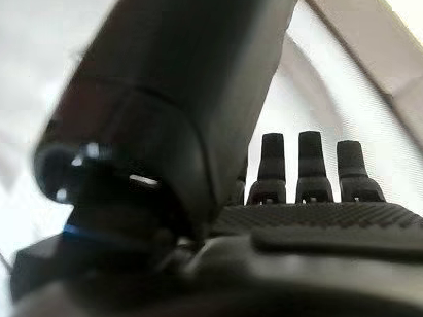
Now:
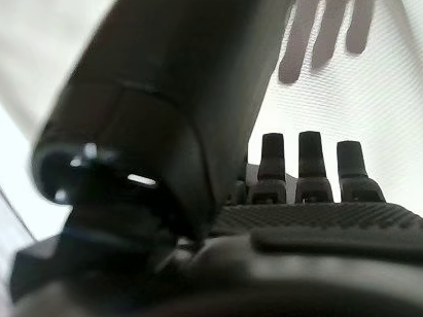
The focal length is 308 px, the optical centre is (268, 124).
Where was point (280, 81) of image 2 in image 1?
hidden
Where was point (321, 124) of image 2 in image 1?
hidden
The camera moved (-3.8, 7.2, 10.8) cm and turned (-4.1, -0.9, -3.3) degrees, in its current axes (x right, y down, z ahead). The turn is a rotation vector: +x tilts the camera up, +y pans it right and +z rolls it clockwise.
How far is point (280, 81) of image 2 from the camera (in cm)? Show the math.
In image 1: hidden, so can't triangulate
Depth ~ 28.5 cm
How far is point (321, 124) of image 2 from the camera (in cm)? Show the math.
In image 1: hidden, so can't triangulate
Depth ~ 27.9 cm
